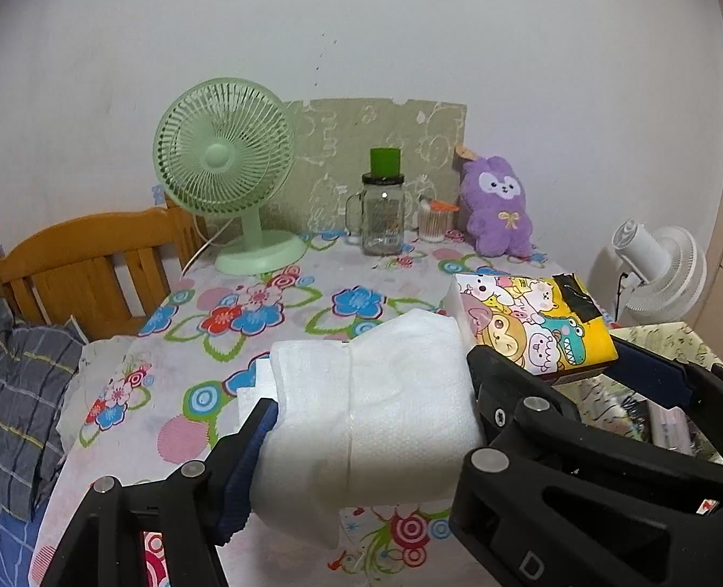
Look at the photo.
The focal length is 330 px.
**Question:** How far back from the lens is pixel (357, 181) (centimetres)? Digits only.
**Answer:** 65.3

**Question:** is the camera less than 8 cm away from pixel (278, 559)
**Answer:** Nope

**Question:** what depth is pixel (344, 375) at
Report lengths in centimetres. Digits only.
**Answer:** 10.5

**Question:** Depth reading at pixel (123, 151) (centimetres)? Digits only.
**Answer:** 55.3

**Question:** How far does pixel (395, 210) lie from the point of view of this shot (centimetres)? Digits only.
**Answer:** 54.5

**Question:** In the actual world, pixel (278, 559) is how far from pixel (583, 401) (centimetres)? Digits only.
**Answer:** 23.8

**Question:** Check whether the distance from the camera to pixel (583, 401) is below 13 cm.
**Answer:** Nope

